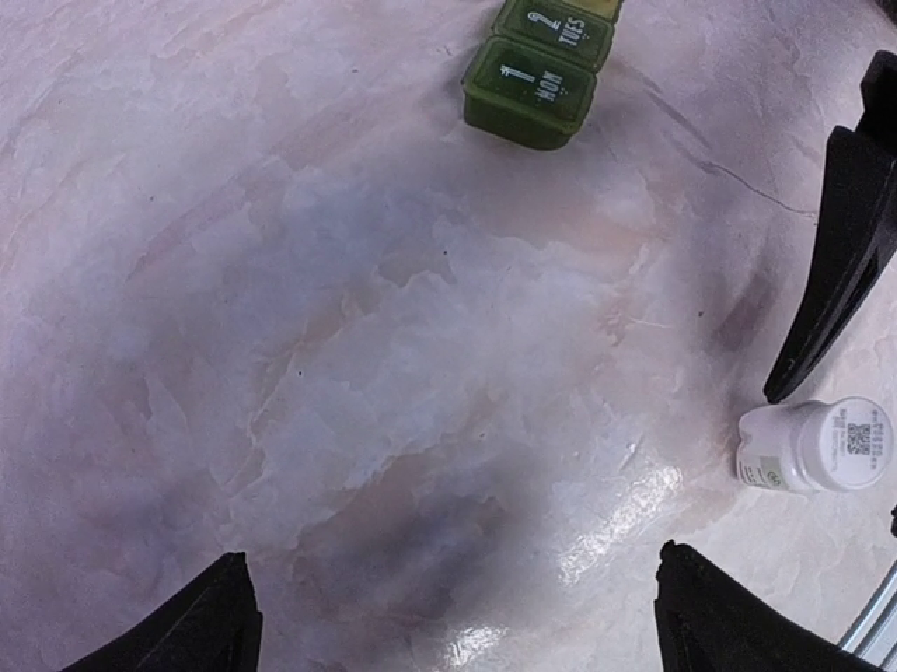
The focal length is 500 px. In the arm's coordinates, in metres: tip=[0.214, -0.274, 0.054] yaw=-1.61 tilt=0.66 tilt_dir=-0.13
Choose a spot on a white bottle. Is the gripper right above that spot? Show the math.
White bottle: pixel (810, 447)
Spot straight below the gripper: (444, 537)
Error right in the picture ≈ 0.096 m
Error up in the picture ≈ 0.022 m
Picture right, in the arm's axes = (cos(yaw), sin(yaw)) = (cos(-1.61), sin(-1.61)) = (-0.039, -0.999)
Picture up, in the arm's axes = (-sin(yaw), cos(yaw)) = (0.999, -0.039)
Move = error right × picture right + error up × picture up = 0.096 × (-0.039, -0.999) + 0.022 × (0.999, -0.039) = (0.018, -0.097) m
Target = tip + move = (0.214, -0.274) + (0.018, -0.097) = (0.232, -0.371) m
Length of the move = √(0.018² + (-0.097)²) = 0.099 m
Lined up (within 0.02 m)? 0.099 ≥ 0.02, so no
